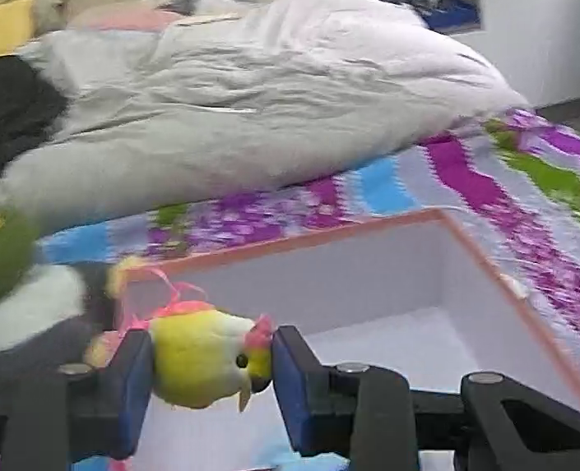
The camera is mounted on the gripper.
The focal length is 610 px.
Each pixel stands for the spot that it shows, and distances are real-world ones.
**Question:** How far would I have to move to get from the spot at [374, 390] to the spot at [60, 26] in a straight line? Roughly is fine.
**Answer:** Close to 78 inches.

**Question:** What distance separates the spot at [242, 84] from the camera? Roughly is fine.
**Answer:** It's roughly 42 inches from the lens.

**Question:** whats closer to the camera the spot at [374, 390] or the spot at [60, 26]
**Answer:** The nearer one is the spot at [374, 390].

